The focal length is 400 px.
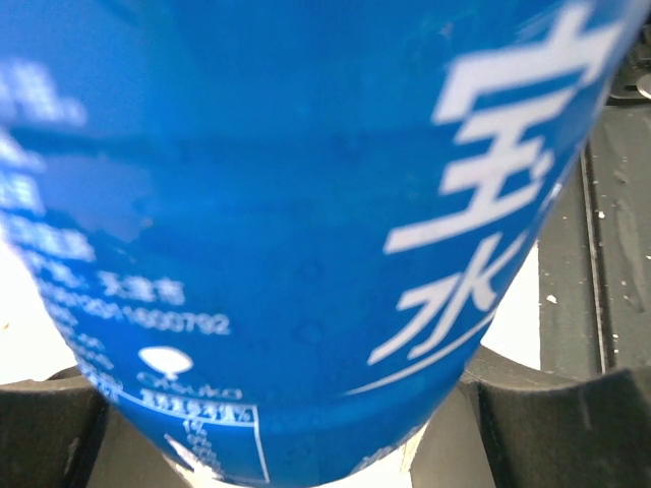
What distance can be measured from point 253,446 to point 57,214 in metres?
0.045

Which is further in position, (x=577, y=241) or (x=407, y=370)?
(x=577, y=241)

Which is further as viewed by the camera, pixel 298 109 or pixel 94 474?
pixel 94 474

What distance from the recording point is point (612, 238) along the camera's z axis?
25.0 cm

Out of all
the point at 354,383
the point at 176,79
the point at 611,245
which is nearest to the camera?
the point at 176,79

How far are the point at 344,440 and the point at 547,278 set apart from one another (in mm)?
226

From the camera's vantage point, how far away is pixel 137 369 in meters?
0.057

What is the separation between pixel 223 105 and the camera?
40mm

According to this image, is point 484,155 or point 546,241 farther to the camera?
point 546,241

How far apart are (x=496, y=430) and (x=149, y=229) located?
59 mm

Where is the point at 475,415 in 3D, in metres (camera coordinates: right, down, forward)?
(0.025, 0.028, 0.067)

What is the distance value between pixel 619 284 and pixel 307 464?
0.807 ft

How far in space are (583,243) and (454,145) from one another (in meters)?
0.257

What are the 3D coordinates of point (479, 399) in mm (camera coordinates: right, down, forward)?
(25, 25, 66)

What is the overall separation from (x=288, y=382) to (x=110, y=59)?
45 mm

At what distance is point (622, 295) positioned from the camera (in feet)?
0.767

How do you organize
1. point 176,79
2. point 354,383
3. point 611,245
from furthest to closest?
point 611,245, point 354,383, point 176,79

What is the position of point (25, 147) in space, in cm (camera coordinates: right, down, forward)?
(-3.3, -1.1, 4.3)

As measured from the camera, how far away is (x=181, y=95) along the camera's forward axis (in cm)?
4.0

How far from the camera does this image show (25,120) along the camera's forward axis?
41 mm

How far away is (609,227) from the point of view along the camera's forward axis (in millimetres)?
254

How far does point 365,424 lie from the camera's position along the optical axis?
65mm

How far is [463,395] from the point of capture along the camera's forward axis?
7.0cm
